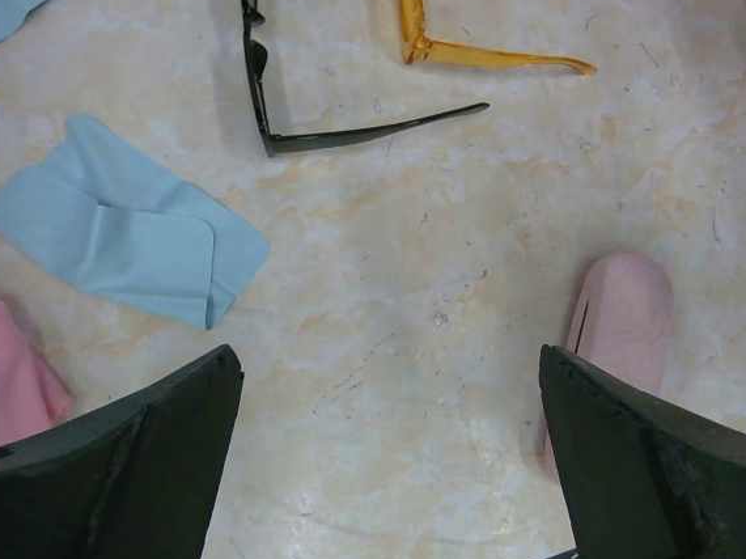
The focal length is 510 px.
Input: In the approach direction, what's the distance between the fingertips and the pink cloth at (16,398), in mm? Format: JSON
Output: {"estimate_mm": 37}
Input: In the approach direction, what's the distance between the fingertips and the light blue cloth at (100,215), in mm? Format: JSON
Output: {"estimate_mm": 127}
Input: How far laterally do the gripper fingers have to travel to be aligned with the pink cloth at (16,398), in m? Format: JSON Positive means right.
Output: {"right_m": -0.183}
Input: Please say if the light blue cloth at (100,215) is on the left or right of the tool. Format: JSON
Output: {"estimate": "left"}
